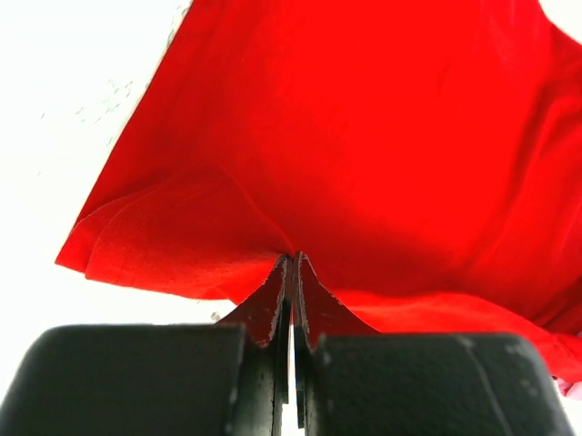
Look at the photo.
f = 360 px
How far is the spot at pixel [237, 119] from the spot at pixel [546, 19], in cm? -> approximately 29.4 centimetres
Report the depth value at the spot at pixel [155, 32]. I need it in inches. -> approximately 6.9 inches
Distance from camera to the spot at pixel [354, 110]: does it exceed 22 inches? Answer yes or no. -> no
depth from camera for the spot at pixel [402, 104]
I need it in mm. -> approximately 255 millimetres
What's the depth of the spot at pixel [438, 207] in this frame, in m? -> approximately 0.293 metres
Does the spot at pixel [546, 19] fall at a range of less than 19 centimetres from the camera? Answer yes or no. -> no
